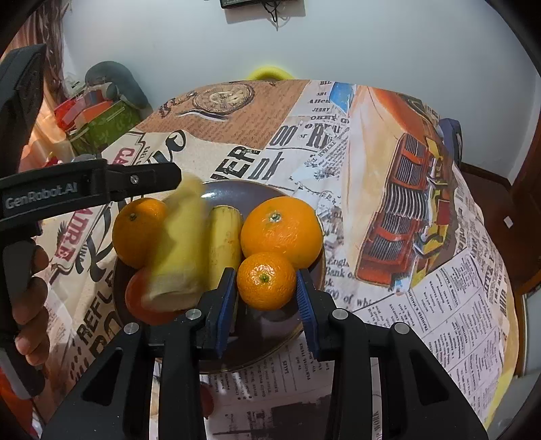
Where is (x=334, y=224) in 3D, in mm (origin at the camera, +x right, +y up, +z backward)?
(65, -1, -187)

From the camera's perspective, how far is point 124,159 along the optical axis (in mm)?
323

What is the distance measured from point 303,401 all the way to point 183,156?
33.5 cm

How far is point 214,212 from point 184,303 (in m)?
0.081

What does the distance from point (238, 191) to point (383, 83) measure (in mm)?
1158

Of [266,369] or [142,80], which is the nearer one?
[266,369]

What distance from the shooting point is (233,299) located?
0.099 metres

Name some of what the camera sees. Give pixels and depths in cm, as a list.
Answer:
- tablecloth [405, 169]: 21.8 cm
- green box [101, 128]: 92.9 cm
- small mandarin [266, 281]: 10.3 cm
- large orange [282, 230]: 14.2 cm
- dark plate [250, 193]: 21.8 cm

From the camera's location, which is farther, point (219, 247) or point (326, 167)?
point (326, 167)

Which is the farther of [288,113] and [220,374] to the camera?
[288,113]

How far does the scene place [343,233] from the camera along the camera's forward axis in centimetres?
18.1

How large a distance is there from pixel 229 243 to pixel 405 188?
0.682 feet

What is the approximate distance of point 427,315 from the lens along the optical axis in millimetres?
118

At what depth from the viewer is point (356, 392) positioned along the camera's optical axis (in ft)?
0.130

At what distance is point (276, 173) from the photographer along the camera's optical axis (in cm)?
24.7

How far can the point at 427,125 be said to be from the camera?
26.4cm

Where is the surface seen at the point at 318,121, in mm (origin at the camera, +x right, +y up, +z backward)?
(86, 164, -297)

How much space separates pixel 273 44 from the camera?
0.795m
